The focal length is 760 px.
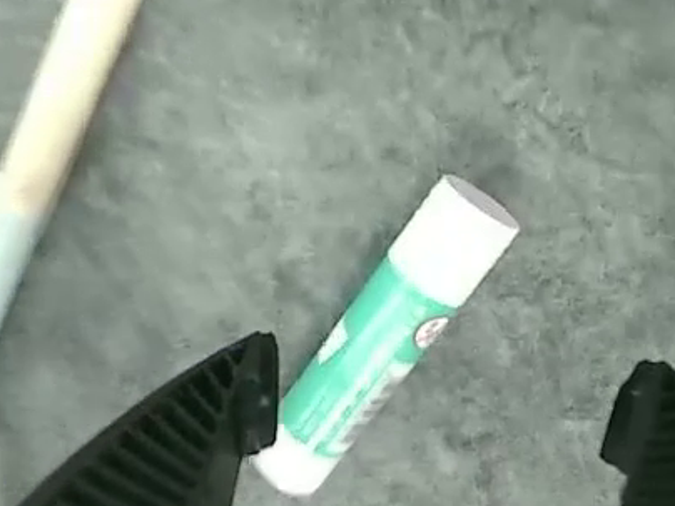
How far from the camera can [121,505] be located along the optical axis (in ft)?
0.30

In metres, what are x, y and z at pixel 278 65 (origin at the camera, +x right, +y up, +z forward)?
(-0.013, 0.041, 0.165)

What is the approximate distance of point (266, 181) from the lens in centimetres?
17.6

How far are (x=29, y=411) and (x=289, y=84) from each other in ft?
0.39

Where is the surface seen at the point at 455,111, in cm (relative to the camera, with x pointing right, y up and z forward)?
(2.6, 3.1, 16.6)

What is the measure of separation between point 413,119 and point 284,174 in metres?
0.03

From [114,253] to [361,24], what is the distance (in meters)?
0.08

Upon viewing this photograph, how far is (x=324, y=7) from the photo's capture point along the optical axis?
16.0 centimetres

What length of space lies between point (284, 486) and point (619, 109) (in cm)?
11.9

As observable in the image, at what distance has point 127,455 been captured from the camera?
3.92 inches

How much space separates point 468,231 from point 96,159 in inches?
3.50

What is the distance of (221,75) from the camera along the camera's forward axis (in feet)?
0.55

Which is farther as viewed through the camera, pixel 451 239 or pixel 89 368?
pixel 89 368

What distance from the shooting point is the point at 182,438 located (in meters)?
0.10

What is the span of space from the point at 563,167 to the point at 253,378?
0.291 ft

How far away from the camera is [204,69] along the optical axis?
16.7cm

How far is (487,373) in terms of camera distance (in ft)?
0.63

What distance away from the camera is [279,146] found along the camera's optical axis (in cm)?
17.3

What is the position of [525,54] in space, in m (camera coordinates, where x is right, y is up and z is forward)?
(0.039, 0.042, 0.159)
